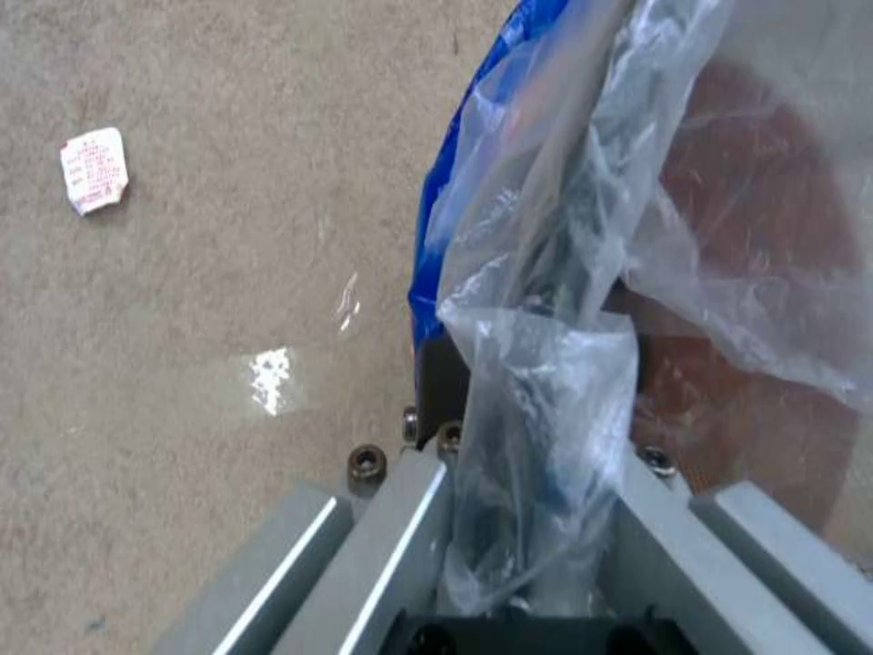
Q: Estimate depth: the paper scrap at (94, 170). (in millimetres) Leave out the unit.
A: 357
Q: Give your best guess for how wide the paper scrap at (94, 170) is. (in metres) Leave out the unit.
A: 0.049
